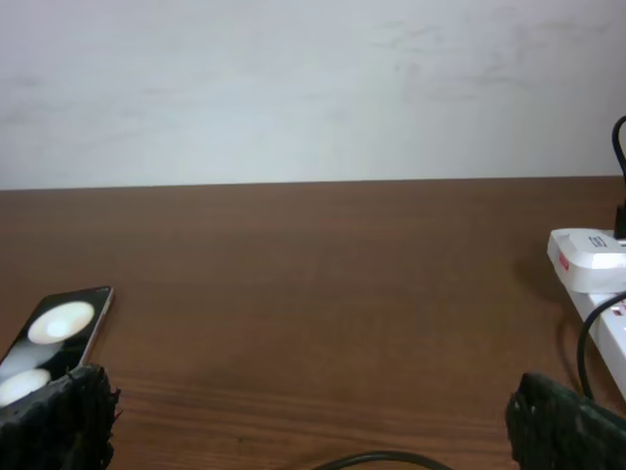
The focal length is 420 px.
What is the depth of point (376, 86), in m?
0.558
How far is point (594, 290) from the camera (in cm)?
32.4
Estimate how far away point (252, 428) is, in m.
0.280
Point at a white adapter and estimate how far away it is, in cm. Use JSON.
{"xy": [601, 263], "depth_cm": 31.5}
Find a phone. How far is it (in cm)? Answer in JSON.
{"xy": [54, 340], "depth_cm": 36.5}
